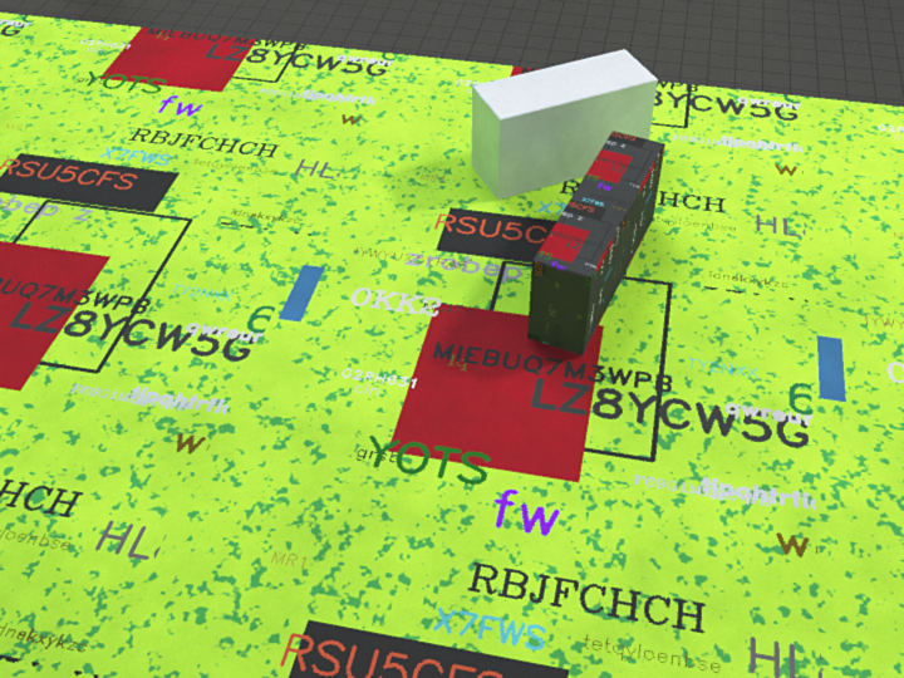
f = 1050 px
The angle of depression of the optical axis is 45 degrees.
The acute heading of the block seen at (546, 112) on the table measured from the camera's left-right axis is 23 degrees.
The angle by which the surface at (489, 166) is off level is 90 degrees.
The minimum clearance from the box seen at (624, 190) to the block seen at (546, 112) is 33 millimeters.
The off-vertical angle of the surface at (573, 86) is 90 degrees.
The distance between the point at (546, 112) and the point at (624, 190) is 87 millimeters.
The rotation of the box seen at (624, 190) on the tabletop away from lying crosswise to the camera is 65 degrees.
